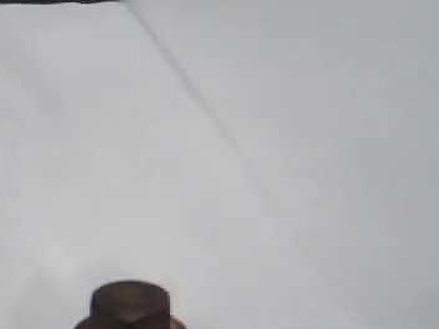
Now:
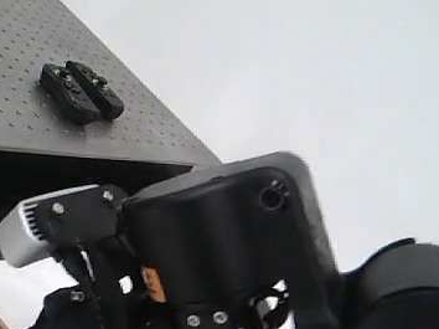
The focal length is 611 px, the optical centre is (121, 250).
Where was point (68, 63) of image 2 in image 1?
out of view
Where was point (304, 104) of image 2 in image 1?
out of view
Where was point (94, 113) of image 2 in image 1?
out of view
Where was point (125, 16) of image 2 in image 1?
out of view
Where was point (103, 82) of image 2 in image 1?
out of view
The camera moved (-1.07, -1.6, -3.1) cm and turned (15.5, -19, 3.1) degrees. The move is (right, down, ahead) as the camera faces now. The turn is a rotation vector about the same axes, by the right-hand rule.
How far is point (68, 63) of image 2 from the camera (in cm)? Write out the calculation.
Same point in image 1: out of view, so can't triangulate
Estimated depth ~ 80.2 cm
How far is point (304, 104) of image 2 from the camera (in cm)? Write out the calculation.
Same point in image 1: out of view, so can't triangulate
Estimated depth ~ 78.5 cm
